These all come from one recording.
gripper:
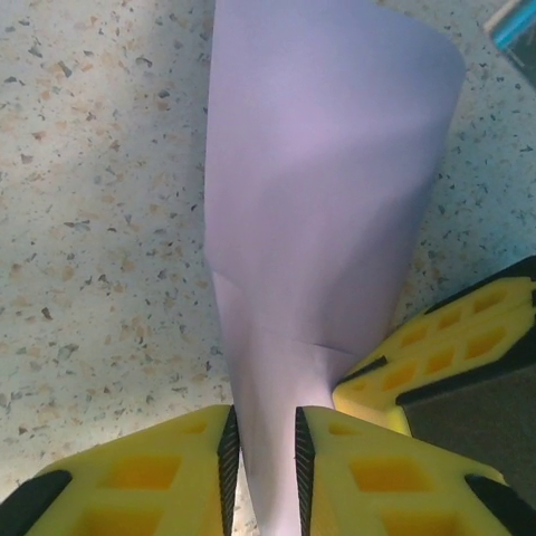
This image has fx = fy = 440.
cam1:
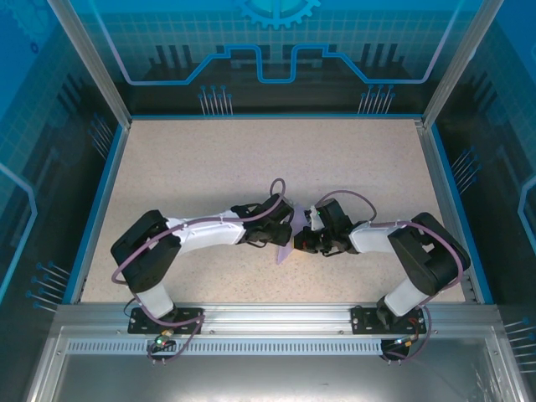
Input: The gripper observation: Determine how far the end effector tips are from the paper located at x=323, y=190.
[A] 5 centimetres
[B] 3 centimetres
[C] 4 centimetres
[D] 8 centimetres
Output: D
